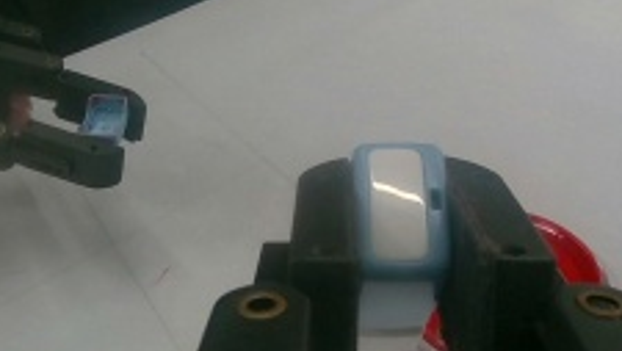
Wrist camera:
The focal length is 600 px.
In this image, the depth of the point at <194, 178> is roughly 34 centimeters.
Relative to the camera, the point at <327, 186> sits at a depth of 9 centimeters.
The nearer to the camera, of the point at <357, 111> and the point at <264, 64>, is the point at <357, 111>.
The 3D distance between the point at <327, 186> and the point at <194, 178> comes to 25 centimeters.
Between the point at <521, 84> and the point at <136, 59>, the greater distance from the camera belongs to the point at <136, 59>.
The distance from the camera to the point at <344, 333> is 8 centimeters.
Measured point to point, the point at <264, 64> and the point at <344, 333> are 36 centimeters apart.
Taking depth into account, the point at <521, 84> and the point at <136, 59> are 29 centimeters apart.
